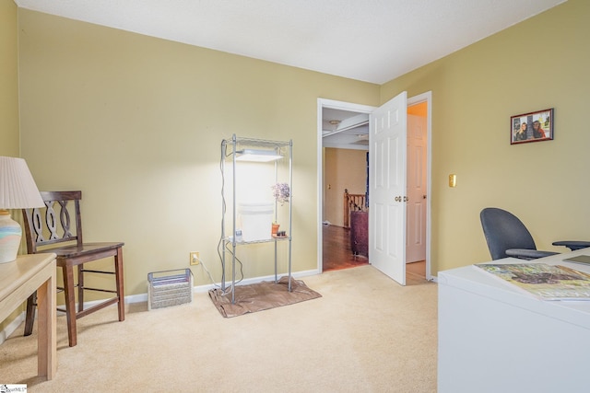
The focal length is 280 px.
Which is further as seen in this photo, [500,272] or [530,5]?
[530,5]

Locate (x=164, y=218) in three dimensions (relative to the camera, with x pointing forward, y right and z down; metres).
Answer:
(2.66, -1.22, 0.21)

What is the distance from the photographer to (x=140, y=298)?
2568 millimetres

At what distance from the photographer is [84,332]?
2008 millimetres

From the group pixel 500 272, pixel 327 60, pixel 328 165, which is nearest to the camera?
pixel 500 272

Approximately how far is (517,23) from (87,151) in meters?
3.76

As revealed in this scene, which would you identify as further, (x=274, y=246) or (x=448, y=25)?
(x=274, y=246)

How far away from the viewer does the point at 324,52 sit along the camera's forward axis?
289 centimetres

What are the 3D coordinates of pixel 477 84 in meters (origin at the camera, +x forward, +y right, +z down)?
(2.71, 1.74, -1.07)

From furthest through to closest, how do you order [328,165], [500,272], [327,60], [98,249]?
[328,165] → [327,60] → [98,249] → [500,272]

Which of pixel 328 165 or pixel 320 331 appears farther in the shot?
pixel 328 165

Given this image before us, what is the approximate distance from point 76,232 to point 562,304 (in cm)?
287

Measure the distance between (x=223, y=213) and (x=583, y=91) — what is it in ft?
9.97

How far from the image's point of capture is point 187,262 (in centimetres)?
276

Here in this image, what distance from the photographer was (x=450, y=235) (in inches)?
118

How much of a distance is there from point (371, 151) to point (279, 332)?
2565 mm

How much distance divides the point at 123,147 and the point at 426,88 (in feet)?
10.4

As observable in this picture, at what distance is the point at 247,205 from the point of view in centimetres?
263

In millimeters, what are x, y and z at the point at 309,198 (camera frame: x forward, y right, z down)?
(3340, 168, 22)

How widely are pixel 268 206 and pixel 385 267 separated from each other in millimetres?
1647

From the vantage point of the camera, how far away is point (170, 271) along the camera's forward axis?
2.64 m

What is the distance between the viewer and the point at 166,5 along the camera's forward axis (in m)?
2.16

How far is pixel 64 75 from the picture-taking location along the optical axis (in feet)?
7.59
